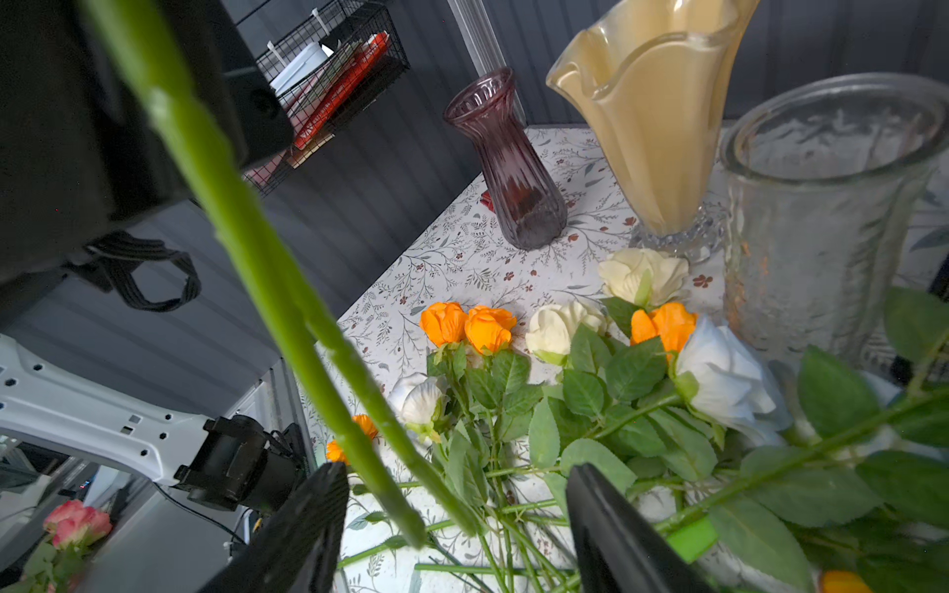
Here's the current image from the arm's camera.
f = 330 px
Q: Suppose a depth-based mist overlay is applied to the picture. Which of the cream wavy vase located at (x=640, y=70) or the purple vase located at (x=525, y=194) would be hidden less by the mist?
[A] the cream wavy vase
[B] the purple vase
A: [A] the cream wavy vase
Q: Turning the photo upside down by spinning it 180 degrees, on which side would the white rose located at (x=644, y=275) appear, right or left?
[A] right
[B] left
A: [B] left
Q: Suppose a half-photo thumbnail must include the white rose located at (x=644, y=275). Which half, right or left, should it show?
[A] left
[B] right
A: [B] right
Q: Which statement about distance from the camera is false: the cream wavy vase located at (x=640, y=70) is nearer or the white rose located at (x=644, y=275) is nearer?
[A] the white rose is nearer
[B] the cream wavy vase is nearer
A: [A] the white rose is nearer
